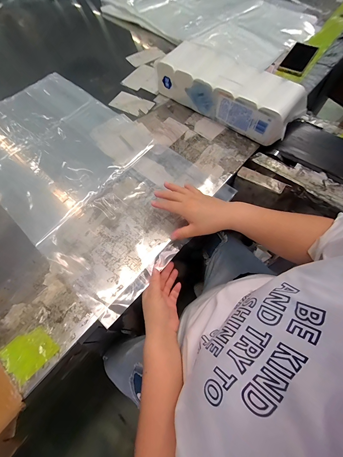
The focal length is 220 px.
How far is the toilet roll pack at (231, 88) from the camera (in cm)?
60.6
